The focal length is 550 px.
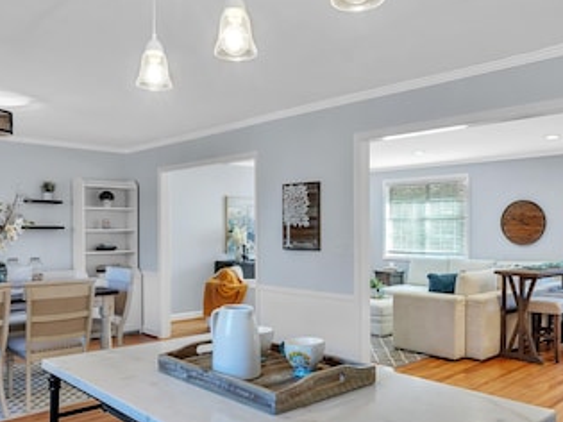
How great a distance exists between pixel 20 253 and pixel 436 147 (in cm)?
503

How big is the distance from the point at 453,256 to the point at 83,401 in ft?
19.3

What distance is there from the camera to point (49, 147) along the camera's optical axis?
6513mm

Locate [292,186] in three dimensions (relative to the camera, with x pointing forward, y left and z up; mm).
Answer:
(4680, -98, 199)

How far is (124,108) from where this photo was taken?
4.78 metres

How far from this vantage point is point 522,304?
5.34m

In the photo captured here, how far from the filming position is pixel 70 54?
10.9 ft

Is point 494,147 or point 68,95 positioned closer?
point 68,95

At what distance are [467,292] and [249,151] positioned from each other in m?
2.56

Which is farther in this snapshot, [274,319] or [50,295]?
[274,319]

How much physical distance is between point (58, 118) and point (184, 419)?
457 centimetres

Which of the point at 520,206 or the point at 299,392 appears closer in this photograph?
the point at 299,392

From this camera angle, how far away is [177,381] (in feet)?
5.30

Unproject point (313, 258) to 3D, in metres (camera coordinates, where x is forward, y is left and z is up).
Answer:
(4.52, -0.27, -0.39)

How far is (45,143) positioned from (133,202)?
118 centimetres

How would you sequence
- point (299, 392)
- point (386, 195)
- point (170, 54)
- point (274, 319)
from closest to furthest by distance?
1. point (299, 392)
2. point (170, 54)
3. point (274, 319)
4. point (386, 195)

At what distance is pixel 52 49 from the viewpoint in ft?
10.6

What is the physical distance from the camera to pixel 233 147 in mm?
5382

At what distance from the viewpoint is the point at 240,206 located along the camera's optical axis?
28.0 ft

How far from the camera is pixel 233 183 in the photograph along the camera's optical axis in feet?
27.8

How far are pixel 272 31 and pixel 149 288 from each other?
449 cm

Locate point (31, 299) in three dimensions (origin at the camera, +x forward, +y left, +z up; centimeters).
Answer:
(384, 170, -61)

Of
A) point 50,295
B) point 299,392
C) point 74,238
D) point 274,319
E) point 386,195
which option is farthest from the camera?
point 386,195
